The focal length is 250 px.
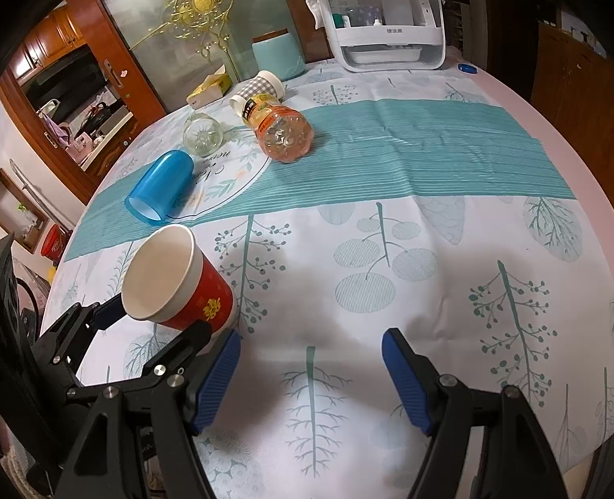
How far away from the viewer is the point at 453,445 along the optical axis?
0.04 meters

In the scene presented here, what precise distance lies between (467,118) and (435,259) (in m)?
0.26

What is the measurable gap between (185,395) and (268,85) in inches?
17.91

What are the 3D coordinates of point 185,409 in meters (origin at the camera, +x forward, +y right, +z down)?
(0.061, -0.041, 0.053)

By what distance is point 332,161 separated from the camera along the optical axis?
263 millimetres

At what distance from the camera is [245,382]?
158 mm

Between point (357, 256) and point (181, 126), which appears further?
point (181, 126)

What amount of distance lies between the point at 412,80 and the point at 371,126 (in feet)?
0.73

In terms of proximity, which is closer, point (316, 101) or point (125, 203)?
point (125, 203)

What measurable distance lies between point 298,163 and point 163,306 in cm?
21.9

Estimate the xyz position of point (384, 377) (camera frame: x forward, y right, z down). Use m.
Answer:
(0.137, 0.051, 0.083)

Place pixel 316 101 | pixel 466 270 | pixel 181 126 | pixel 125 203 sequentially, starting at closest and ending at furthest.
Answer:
pixel 466 270 → pixel 125 203 → pixel 316 101 → pixel 181 126

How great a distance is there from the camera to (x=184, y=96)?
0.65 meters

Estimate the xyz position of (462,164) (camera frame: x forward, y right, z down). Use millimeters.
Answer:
(218, 170, -97)

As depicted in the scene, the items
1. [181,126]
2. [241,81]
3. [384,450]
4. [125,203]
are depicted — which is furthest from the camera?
[241,81]

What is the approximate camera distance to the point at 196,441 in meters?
0.14

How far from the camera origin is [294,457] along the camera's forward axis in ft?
0.39

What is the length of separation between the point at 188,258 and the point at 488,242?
231 mm

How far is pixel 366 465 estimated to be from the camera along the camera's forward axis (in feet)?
0.35

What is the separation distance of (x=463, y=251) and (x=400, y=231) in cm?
5.7

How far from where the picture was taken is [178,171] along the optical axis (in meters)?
0.29

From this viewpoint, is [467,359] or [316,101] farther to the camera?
[316,101]

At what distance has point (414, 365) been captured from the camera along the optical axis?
0.264ft
